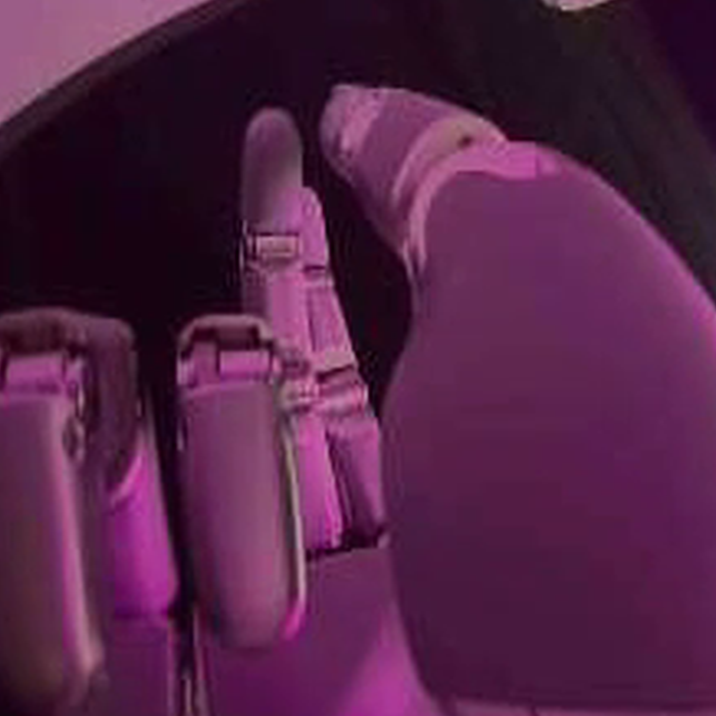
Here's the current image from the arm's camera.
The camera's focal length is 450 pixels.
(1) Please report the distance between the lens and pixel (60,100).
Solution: approx. 19.0 cm
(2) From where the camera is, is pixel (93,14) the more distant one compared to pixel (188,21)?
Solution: no
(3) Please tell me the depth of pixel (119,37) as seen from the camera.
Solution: approx. 19.2 cm
